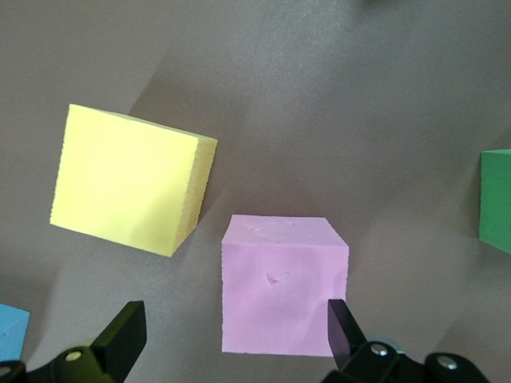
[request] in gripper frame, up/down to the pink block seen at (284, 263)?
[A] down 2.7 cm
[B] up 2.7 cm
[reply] [B]
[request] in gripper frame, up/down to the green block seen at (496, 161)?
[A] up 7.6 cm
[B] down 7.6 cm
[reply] [A]
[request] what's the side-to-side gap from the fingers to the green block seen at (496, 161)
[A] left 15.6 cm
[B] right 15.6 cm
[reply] [B]
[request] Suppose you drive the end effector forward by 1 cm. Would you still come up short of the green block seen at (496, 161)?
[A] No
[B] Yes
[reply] [B]
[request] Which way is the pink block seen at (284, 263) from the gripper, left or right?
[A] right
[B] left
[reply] [A]
